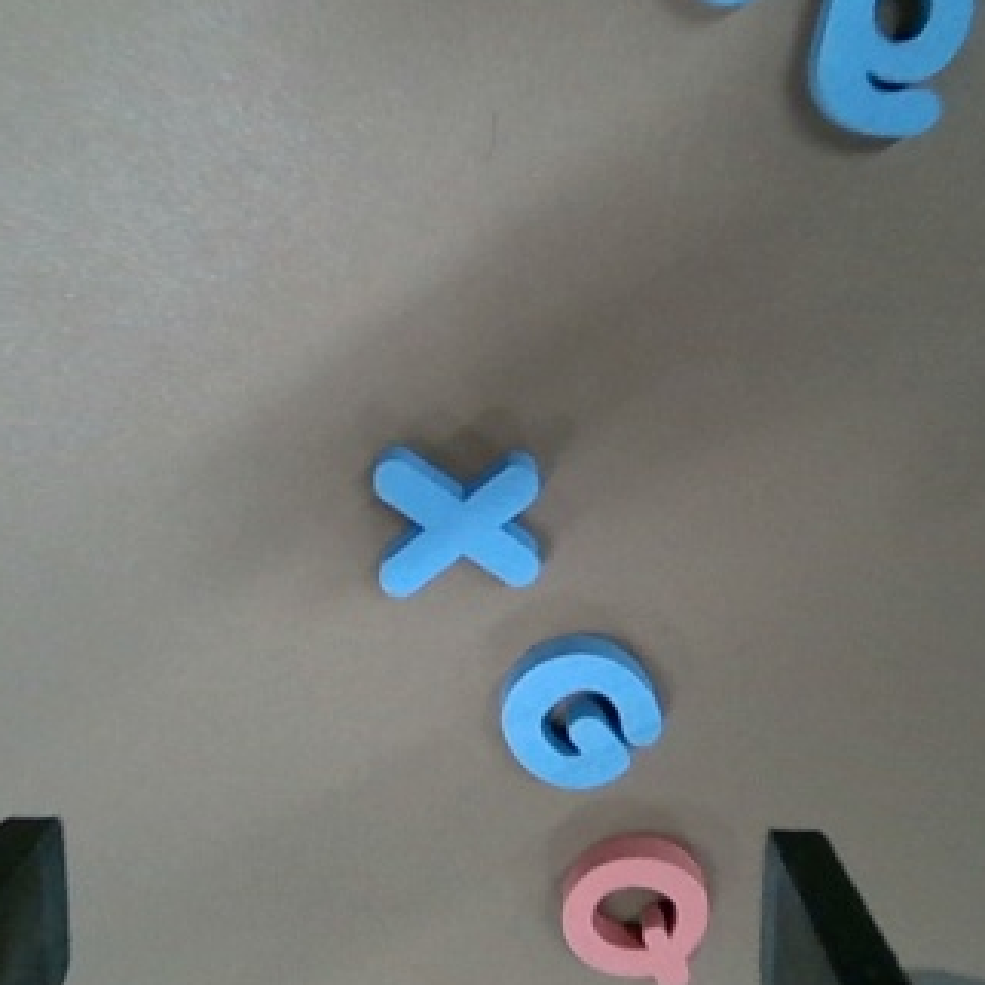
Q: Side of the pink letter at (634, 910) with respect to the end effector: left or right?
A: Right.
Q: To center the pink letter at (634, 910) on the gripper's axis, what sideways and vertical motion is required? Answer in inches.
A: 1.7 in right / 2.1 in down.
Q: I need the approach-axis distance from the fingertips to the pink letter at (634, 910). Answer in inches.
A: 3.9 in.
